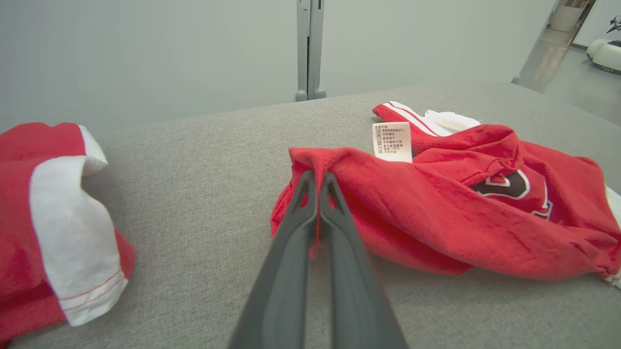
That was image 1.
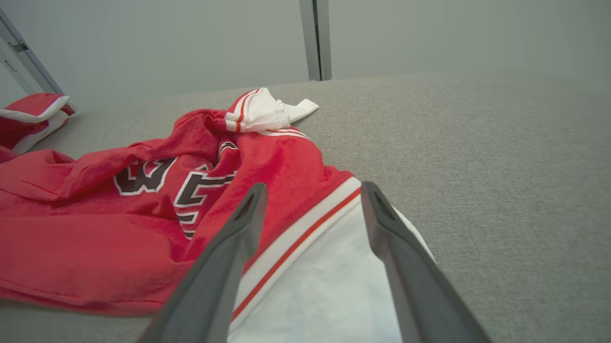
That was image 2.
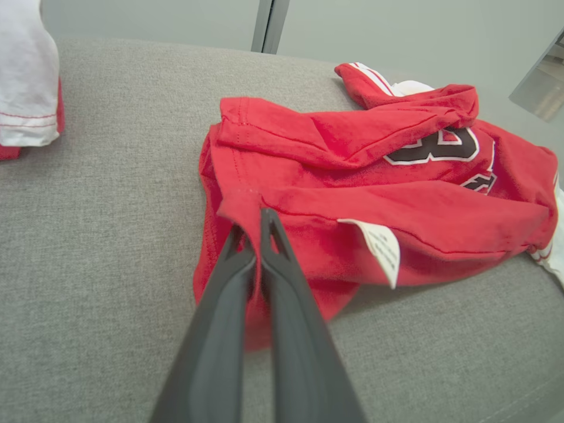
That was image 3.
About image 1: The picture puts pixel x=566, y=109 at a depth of 0.451 metres.
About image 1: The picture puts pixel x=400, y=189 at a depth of 0.139 metres.
